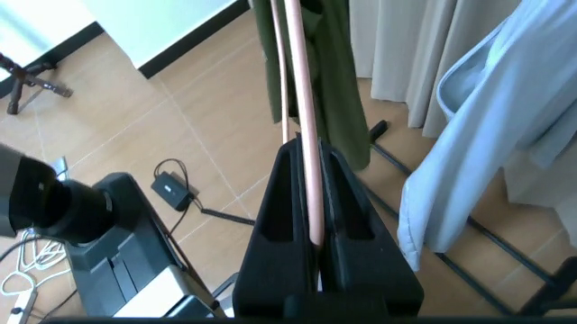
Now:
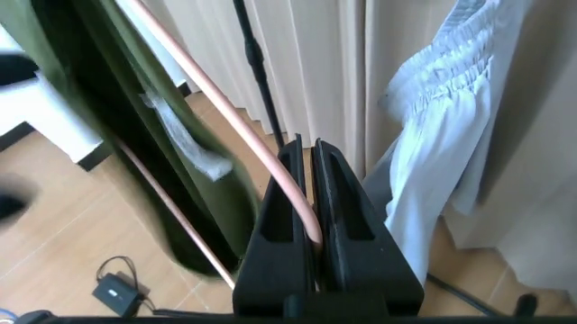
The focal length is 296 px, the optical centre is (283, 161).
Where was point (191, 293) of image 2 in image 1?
[236, 200]
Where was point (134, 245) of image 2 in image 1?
[187, 151]
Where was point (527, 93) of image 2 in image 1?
out of view
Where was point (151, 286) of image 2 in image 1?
[201, 189]
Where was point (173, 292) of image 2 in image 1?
[219, 197]
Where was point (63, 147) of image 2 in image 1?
[127, 51]
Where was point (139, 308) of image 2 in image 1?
[189, 205]
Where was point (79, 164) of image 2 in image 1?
[140, 70]
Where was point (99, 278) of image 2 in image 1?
[156, 175]
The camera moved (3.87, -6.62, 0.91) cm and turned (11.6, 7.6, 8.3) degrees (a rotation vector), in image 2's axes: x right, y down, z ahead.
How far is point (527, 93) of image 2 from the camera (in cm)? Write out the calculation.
Same point in image 1: out of view, so can't triangulate
Depth ≈ 46.9 cm
